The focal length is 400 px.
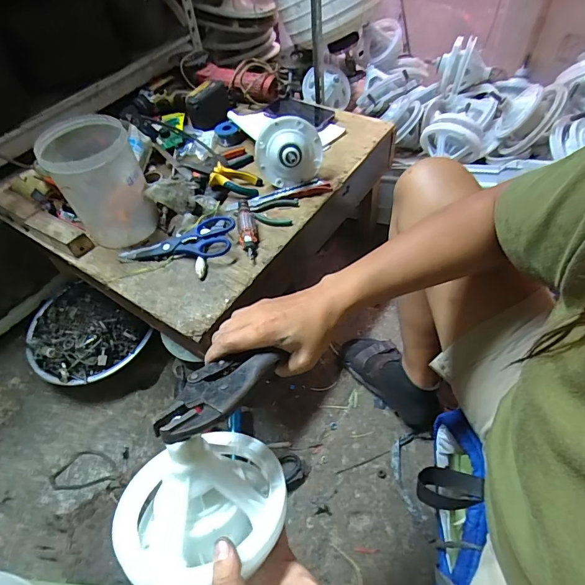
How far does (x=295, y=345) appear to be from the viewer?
1.262 feet

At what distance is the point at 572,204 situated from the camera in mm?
300

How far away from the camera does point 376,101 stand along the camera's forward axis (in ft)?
3.618

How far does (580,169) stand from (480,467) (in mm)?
385

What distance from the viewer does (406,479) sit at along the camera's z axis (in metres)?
0.728

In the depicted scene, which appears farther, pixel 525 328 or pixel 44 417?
pixel 44 417

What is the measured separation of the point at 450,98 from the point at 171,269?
0.852 meters

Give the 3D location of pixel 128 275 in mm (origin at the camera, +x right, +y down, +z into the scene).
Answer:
(-275, -29, 668)

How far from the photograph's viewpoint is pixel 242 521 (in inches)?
12.99

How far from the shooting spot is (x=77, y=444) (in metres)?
0.834

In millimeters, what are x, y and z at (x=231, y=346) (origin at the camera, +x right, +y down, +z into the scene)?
(-58, 52, 378)

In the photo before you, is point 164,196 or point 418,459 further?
point 418,459

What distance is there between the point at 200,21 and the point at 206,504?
116.7cm

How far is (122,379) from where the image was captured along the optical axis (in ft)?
3.008

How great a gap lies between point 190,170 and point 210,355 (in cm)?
49.0

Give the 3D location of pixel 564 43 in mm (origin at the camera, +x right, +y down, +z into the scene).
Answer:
(753, -690, 1099)

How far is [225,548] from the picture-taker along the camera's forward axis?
0.959 feet

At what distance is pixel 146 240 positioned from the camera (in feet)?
2.326

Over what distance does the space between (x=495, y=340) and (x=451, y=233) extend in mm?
175

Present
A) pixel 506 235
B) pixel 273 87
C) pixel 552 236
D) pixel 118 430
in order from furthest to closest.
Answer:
pixel 273 87 > pixel 118 430 > pixel 506 235 > pixel 552 236

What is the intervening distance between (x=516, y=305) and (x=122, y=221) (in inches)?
24.38

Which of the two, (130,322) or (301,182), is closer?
(301,182)

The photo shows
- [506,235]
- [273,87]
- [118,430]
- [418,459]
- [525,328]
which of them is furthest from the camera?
[273,87]
